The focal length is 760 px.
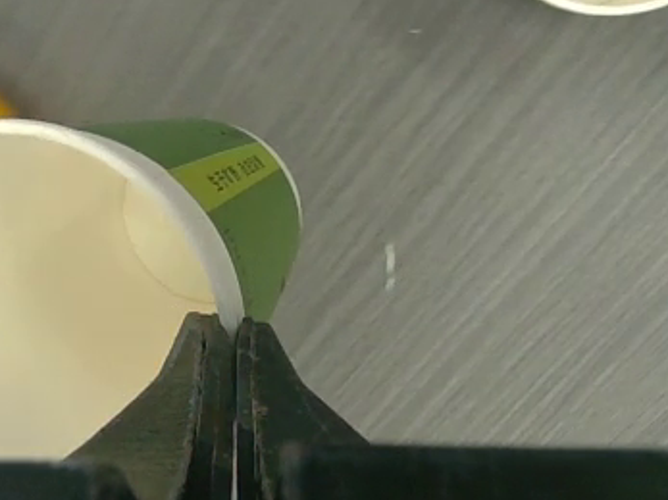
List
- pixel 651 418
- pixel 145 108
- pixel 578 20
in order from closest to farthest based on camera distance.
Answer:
1. pixel 578 20
2. pixel 651 418
3. pixel 145 108

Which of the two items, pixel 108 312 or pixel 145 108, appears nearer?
pixel 108 312

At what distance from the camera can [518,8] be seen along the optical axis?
346mm

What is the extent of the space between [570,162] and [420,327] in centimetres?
10.5

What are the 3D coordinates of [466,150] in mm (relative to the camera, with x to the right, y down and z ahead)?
(61, -47, 362)

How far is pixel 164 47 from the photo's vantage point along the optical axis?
384 millimetres

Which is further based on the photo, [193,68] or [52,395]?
[193,68]

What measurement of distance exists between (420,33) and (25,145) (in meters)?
0.239

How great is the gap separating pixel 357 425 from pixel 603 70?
208 mm

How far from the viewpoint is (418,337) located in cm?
38.3

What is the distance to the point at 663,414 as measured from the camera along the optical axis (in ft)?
1.199

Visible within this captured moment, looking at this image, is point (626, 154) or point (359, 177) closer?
point (626, 154)

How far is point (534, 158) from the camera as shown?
0.357m

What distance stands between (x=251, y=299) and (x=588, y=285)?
0.241 m

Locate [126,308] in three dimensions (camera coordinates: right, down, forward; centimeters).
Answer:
(-6.0, 1.7, 21.3)

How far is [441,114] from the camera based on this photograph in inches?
14.24

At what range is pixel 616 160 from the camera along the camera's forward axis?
350 mm

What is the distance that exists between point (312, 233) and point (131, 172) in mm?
251

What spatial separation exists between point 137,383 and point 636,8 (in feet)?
0.604

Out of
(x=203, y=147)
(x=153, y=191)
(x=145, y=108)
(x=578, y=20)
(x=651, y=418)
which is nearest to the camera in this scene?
(x=153, y=191)

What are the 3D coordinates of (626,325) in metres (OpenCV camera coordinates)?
(0.132, 0.035, 0.362)

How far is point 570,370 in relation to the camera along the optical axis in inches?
14.58

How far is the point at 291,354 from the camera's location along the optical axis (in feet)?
1.310
